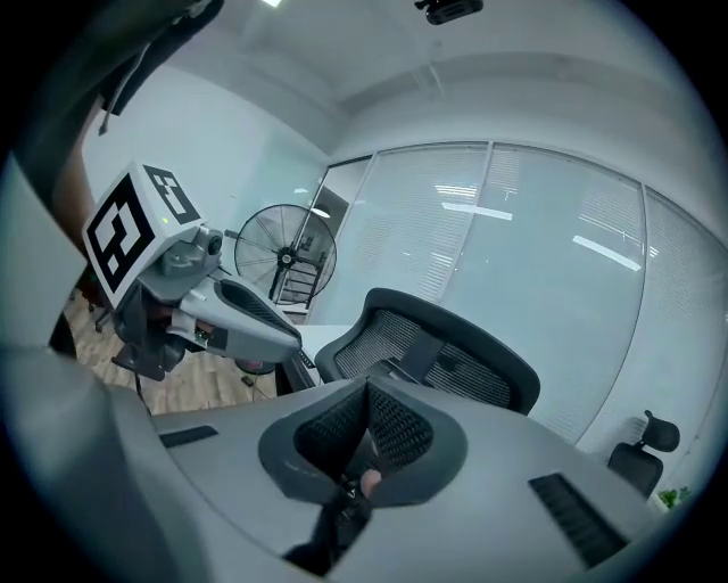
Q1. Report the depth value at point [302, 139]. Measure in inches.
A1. Its depth is about 67.4 in.

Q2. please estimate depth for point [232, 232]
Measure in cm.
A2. The depth is 161.8 cm.

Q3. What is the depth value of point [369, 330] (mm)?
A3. Somewhere near 302 mm.

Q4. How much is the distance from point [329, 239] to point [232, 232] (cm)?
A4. They're about 122.0 cm apart.

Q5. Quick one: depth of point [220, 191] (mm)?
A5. Close to 1380 mm.

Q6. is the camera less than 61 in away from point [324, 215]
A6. no

